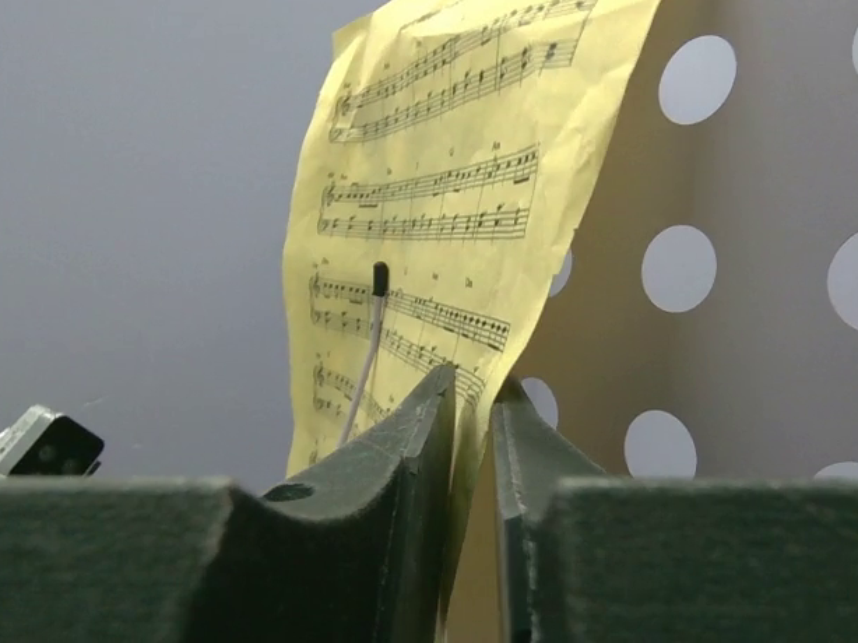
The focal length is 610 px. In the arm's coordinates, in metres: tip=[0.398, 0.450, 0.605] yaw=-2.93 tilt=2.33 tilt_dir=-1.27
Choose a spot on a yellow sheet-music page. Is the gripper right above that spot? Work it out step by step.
Yellow sheet-music page: pixel (456, 140)
Where the gripper would land: (471, 380)
Gap right in the picture ≈ -0.009 m
Gap up in the picture ≈ 0.011 m
Picture right, in the arm's axes = (cos(yaw), sin(yaw)) = (cos(-2.93), sin(-2.93)) = (-0.978, -0.210)
Picture up, in the arm's axes = (-sin(yaw), cos(yaw)) = (0.210, -0.978)
Move = gap right × picture right + gap up × picture up = -0.009 × (-0.978, -0.210) + 0.011 × (0.210, -0.978) = (0.011, -0.009) m
Goal = tip + move = (0.398, 0.450) + (0.011, -0.009) = (0.409, 0.441) m
Length of the move = √(0.011² + (-0.009)²) = 0.014 m
Lined up (within 0.02 m)? 0.014 < 0.02, so yes
